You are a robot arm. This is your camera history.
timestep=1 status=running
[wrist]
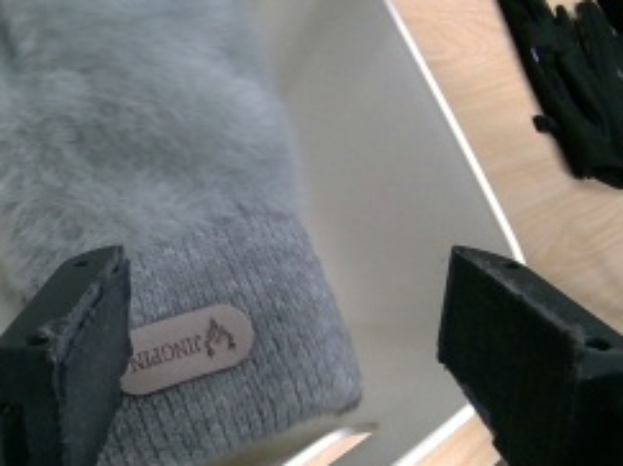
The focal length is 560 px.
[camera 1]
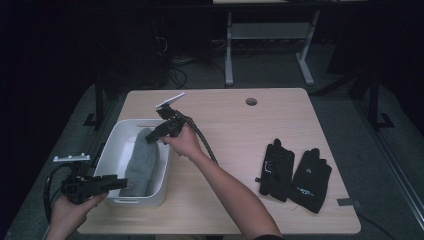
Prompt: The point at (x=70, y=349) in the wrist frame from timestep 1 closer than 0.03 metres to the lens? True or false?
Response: False.

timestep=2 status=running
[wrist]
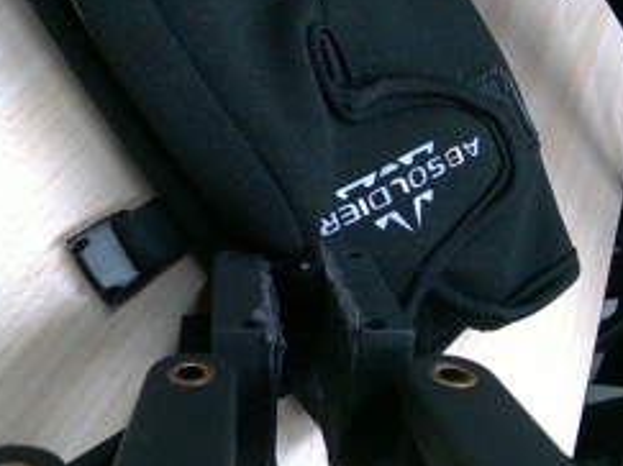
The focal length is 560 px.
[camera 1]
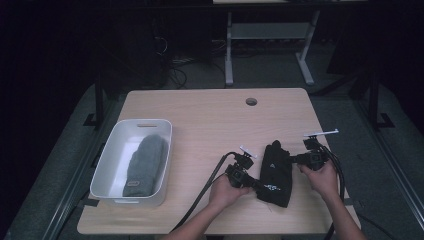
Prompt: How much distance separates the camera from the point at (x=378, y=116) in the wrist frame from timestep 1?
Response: Roughly 0.207 metres from the viewpoint.

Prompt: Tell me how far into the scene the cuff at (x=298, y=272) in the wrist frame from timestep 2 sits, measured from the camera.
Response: Its depth is about 0.092 metres.

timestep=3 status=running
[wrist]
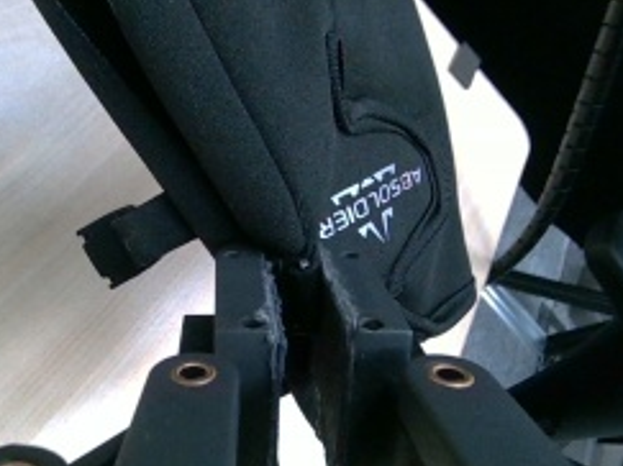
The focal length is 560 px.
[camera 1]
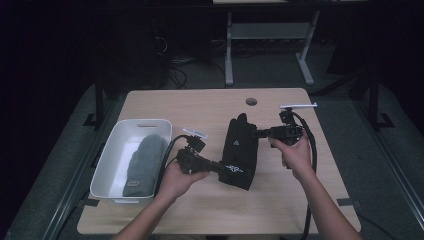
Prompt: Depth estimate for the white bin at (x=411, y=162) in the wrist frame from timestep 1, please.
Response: 0.201 metres.

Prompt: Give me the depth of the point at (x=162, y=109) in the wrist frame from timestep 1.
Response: 0.168 metres.

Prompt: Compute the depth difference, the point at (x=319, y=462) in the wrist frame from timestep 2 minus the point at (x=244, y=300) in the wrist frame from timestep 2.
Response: 0.042 metres behind.

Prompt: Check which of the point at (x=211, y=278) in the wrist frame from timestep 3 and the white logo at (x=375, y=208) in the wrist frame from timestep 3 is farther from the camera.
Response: The point at (x=211, y=278) in the wrist frame from timestep 3 sits farther back.

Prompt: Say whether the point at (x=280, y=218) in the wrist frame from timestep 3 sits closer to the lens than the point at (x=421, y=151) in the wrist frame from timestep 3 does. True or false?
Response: True.

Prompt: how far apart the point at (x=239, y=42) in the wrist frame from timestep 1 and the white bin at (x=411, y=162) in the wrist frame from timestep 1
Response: The distance is about 0.073 metres.

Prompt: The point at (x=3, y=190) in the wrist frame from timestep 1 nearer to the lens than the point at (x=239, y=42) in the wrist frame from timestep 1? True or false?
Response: True.

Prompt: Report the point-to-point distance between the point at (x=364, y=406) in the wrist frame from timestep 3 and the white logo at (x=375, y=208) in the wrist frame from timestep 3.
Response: Approximately 0.081 metres.

